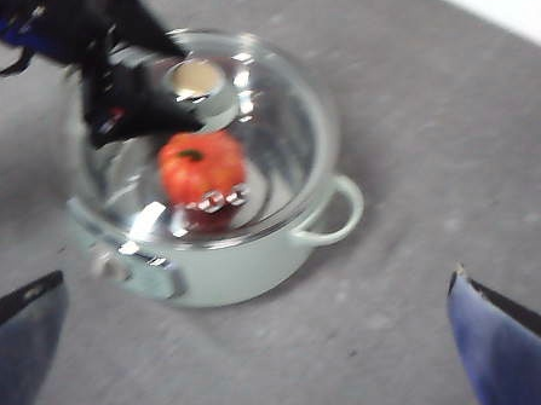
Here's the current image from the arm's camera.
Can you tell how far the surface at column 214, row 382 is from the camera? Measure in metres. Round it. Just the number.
0.49

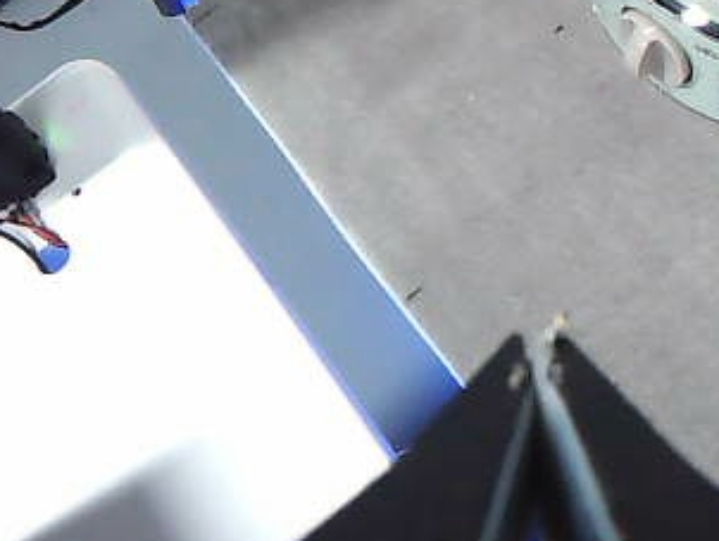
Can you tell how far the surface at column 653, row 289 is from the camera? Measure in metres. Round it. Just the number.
0.48

